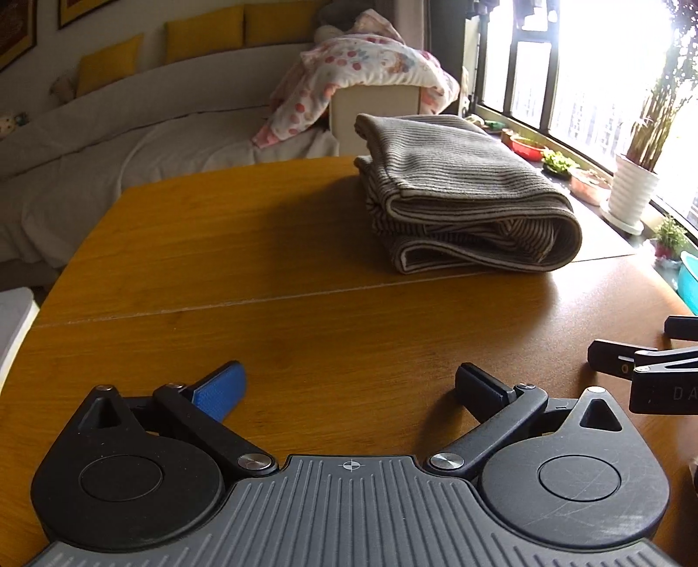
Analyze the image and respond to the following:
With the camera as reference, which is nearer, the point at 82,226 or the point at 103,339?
the point at 103,339

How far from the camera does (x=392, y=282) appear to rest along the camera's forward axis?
0.21 metres

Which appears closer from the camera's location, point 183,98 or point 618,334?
point 618,334

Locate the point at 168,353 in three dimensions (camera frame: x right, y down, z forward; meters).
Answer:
(-0.104, 0.037, 0.163)

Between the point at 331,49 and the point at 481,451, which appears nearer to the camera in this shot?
the point at 481,451

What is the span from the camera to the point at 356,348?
0.17 meters

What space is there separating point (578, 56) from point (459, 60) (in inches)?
67.81

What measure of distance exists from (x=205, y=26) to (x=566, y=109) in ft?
8.97

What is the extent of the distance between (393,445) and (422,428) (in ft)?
0.05

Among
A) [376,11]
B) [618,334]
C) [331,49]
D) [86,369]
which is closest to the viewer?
[86,369]

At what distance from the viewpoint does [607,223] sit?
147.3 cm

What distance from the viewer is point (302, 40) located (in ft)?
3.67

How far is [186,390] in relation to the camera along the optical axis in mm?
99

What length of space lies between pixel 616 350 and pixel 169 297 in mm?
275

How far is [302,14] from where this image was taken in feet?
3.45

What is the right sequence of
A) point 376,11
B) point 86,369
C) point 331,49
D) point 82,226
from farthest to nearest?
point 376,11 > point 82,226 > point 331,49 > point 86,369

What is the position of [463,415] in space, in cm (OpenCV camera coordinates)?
(5.3, 6.0, 14.0)

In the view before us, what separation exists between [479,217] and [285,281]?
133mm

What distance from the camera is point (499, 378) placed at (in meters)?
0.15

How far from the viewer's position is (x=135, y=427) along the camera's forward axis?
0.06m

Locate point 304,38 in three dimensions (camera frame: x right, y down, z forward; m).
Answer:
(-0.200, -1.093, 1.111)

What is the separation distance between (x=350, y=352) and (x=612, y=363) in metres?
0.15

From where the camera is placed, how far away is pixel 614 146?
165.3 centimetres
